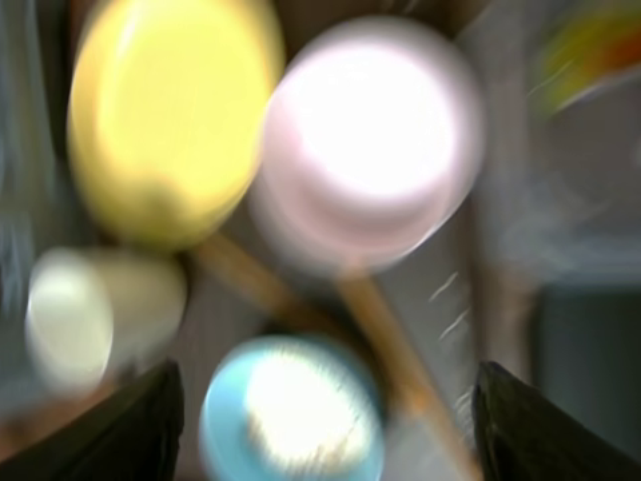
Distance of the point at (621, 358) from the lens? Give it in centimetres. 23.0 cm
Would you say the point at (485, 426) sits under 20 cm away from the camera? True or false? true
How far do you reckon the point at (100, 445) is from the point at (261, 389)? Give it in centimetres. 25.8 cm
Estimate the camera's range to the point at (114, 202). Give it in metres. 0.337 m
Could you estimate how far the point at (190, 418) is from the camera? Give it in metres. 0.354 m
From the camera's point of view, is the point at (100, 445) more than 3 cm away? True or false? true
